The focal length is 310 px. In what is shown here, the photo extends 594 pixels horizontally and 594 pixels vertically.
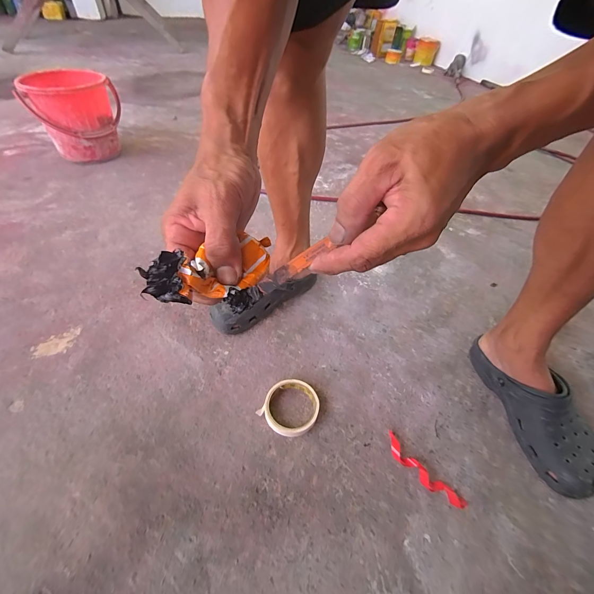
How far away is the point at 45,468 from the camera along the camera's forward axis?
455 millimetres

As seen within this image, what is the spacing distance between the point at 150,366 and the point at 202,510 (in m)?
0.260

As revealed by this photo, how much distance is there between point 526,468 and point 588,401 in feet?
0.689

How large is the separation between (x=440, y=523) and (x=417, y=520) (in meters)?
0.032

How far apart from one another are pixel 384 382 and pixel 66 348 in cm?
60.2

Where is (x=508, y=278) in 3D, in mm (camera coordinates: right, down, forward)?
(536, -46, 783)

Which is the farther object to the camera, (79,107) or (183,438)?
(79,107)

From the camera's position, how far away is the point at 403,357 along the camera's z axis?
612mm

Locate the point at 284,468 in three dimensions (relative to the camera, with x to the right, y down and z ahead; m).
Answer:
(-0.019, 0.258, 0.464)

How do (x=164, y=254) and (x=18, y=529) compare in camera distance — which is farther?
(x=18, y=529)

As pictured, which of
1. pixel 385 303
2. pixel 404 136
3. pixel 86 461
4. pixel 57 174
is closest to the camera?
pixel 404 136

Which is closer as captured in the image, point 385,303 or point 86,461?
point 86,461

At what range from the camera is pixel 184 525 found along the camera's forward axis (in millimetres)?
412

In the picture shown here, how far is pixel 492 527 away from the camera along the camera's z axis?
0.433 m

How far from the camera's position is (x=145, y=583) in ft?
1.227

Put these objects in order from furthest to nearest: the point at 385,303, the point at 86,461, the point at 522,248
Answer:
1. the point at 522,248
2. the point at 385,303
3. the point at 86,461

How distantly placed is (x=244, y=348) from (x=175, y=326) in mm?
151

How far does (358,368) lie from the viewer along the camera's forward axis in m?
0.589

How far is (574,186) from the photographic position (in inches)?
14.17

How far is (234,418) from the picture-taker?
1.683 ft

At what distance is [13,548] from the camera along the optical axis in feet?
1.293

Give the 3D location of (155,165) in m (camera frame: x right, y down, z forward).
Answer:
(-0.518, -0.481, 1.127)

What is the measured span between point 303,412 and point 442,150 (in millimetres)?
445
